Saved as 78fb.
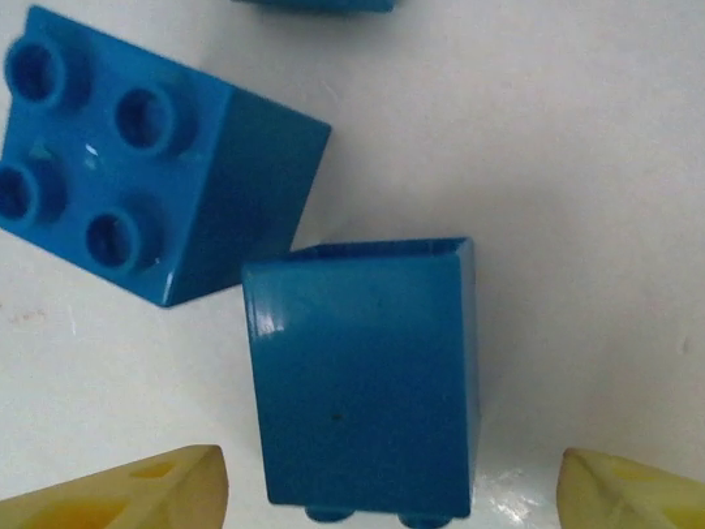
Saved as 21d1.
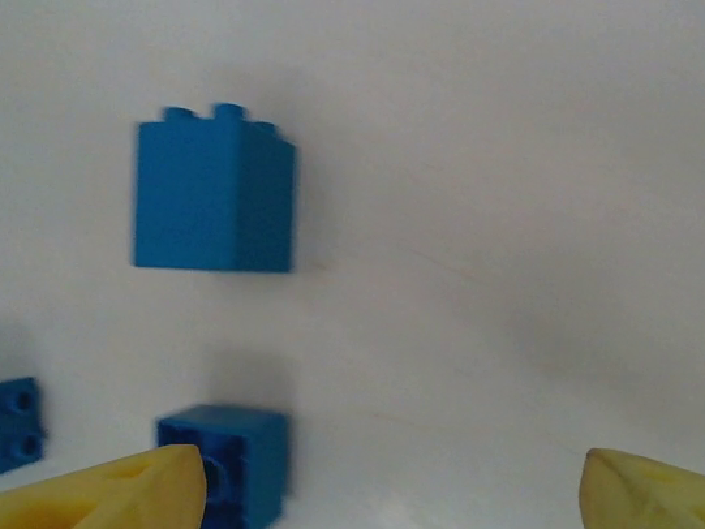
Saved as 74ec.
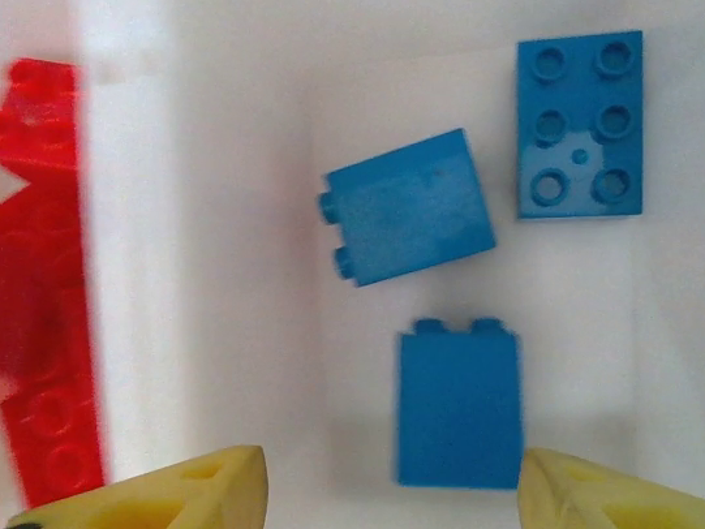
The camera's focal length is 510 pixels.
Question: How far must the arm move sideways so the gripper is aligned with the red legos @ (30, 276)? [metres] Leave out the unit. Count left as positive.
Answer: +0.091

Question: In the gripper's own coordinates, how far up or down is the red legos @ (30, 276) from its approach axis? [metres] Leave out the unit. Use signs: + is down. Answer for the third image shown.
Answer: -0.018

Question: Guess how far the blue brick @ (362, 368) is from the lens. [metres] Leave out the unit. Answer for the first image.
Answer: 0.072

